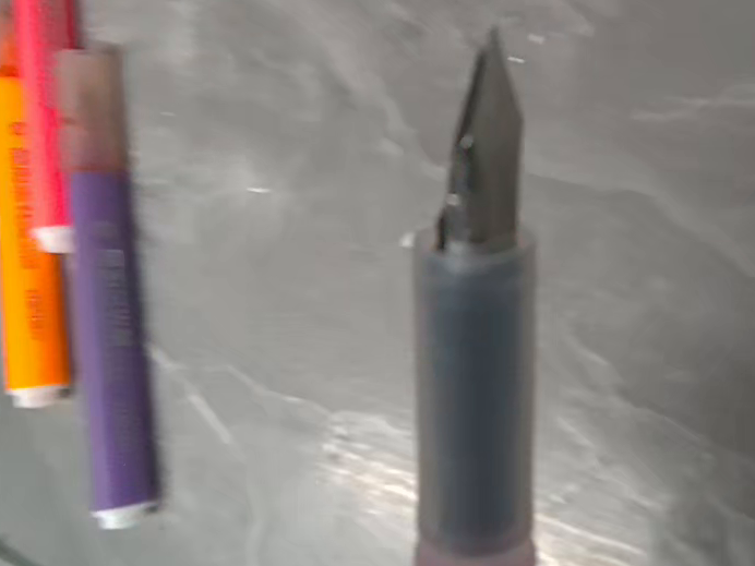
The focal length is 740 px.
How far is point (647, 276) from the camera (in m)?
0.165
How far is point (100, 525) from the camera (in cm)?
22.8
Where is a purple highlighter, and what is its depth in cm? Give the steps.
Location: (88, 69)
Edges: (83, 51), (127, 526)
Size in the image = √((127 − 83)² + (526 − 51)²) = 477 px
Actual size ≈ 13.3 cm
Distance = focal length × actual size ÷ size in the image = 740 × 13.3 ÷ 477 = 20.6 cm
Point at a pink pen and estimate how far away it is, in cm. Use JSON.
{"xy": [45, 0], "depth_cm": 23.0}
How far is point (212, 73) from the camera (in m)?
0.216
